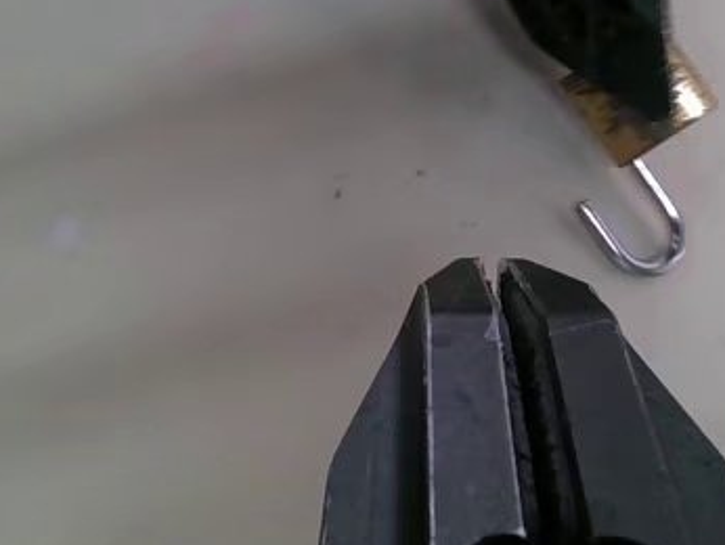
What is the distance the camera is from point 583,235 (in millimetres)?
173

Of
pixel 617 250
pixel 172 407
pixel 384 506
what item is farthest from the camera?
pixel 617 250

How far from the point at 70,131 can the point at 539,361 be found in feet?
0.352

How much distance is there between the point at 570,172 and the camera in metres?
0.177

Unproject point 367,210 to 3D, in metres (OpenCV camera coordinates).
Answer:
(0.001, -0.012, 0.160)

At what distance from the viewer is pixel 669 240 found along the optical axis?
179mm

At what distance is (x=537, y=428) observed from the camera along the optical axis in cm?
6.9

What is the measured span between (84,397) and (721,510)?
0.099 m

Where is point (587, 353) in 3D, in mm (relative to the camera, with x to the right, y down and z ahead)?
(20, 7, 72)

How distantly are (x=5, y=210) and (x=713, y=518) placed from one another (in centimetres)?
12.1

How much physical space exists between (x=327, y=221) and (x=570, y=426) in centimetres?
9.6

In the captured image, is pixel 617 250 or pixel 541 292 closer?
pixel 541 292

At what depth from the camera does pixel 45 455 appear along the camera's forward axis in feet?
0.416

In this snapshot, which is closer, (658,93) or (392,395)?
(392,395)

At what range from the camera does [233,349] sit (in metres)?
0.140

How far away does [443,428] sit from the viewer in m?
0.066

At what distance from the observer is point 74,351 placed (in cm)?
13.5

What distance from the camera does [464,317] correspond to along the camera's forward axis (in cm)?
7.7

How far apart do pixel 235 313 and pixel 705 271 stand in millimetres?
102

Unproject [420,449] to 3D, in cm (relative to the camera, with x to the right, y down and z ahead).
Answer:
(0.5, 1.4, 6.6)

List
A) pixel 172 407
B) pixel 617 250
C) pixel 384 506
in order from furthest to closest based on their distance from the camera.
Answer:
pixel 617 250, pixel 172 407, pixel 384 506

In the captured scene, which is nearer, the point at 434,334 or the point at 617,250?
the point at 434,334
